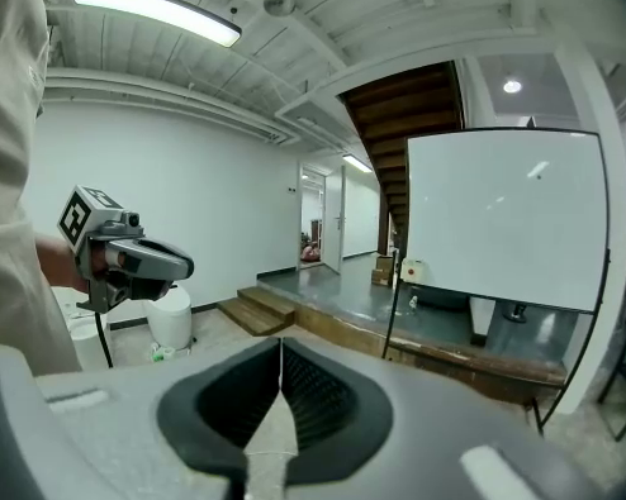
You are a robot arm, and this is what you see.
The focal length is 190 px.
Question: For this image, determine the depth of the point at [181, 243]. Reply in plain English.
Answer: It's roughly 194 cm from the lens.

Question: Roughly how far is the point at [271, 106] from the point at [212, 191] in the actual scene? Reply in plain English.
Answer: approx 148 cm

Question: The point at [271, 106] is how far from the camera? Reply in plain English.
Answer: Roughly 225 cm from the viewpoint.

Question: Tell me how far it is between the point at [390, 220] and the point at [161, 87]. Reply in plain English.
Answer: ~420 cm

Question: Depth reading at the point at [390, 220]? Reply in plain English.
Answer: Somewhere near 384 cm.

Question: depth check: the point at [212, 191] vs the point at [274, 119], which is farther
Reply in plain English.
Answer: The more distant is the point at [274, 119].

